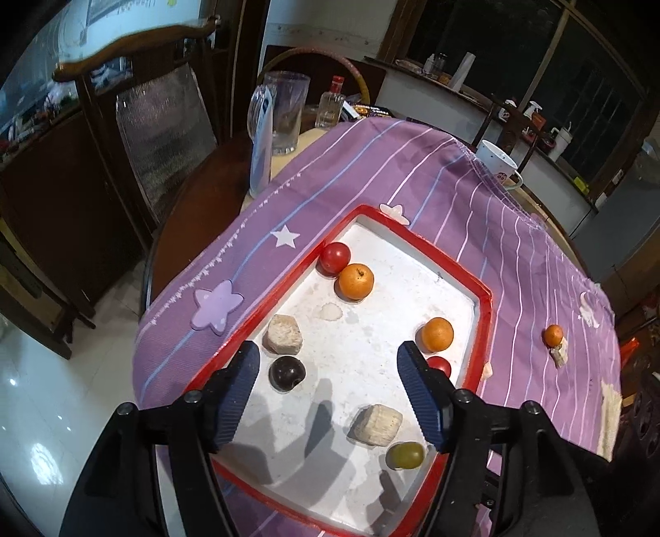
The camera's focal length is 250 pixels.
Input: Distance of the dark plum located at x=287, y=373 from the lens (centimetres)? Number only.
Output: 17.7
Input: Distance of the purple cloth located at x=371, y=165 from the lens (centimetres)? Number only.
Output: 35.9
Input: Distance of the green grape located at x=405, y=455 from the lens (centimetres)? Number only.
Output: 16.2
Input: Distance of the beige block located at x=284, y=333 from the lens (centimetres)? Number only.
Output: 18.6
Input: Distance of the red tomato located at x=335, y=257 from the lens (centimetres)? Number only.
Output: 24.0
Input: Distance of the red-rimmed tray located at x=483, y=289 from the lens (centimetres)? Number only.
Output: 26.6
